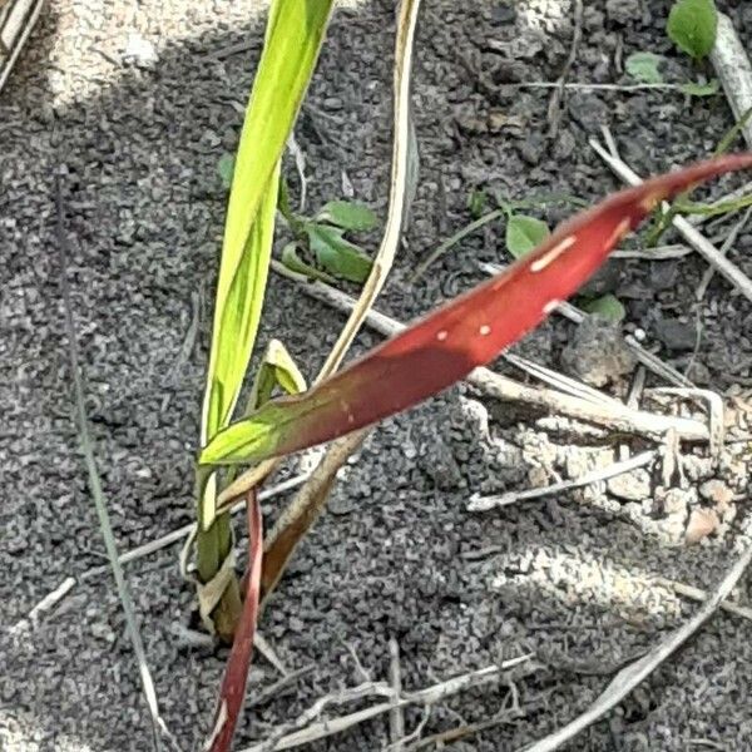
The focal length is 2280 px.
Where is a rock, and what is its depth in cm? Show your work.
Position in the image: (598, 352)
Edges: (570, 340), (632, 369)
Size in the image = √((632 - 570)² + (369 - 340)²) = 68 px
Physical size ≈ 1.7 cm
Distance from the camera = focal length · physical size / size in the image = 2280 · 1.7 / 68 = 57.0 cm
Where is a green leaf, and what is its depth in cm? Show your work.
Position in the image: (275, 376)
Edges: (247, 414), (288, 352)
Size in the image = √((288 - 247)² + (414 - 352)²) = 74 px
Physical size ≈ 1.5 cm
Distance from the camera = focal length · physical size / size in the image = 2280 · 1.5 / 74 = 46.2 cm
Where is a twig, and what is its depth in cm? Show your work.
Position in the image: (517, 389)
Edges: (272, 265), (705, 438)
Size in the image = √((705 - 272)² + (438 - 265)²) = 466 px
Physical size ≈ 11.6 cm
Distance from the camera = focal length · physical size / size in the image = 2280 · 11.6 / 466 = 56.8 cm
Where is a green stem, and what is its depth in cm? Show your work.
Position in the image: (213, 562)
Edges: (201, 470), (231, 641)
Size in the image = √((231 - 201)² + (641 - 470)²) = 174 px
Physical size ≈ 3.8 cm
Distance from the camera = focal length · physical size / size in the image = 2280 · 3.8 / 174 = 49.8 cm
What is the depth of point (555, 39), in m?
0.625
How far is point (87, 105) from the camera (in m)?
0.596
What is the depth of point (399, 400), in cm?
38.8
